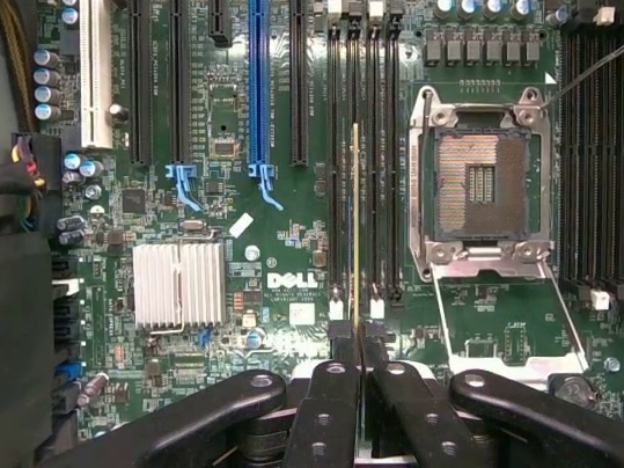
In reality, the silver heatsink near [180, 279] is 4.5 cm wide.
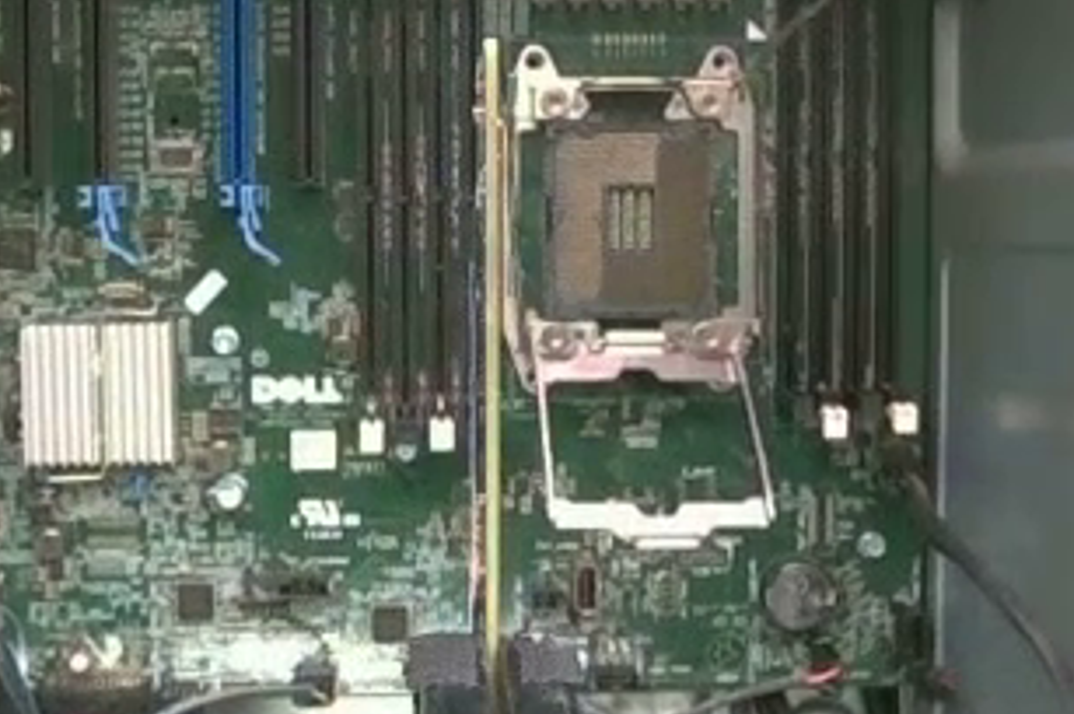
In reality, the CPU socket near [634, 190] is 7.4 cm wide.
